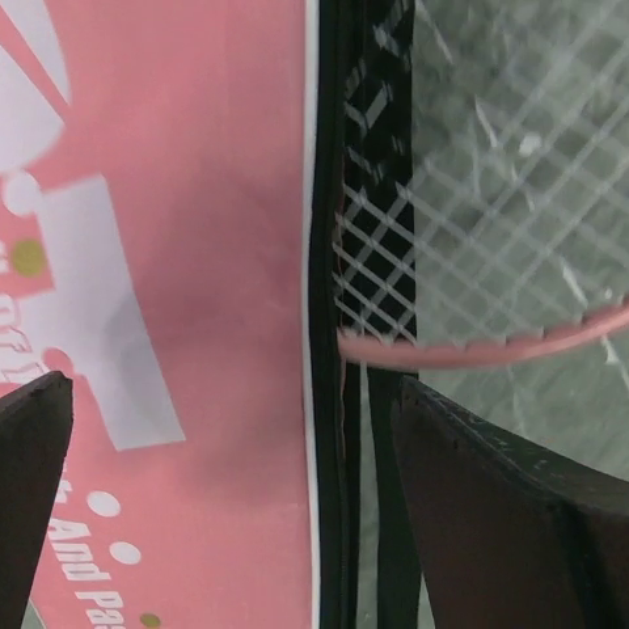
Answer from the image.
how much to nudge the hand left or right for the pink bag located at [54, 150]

Left 5.5cm

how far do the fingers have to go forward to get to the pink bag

6.6cm

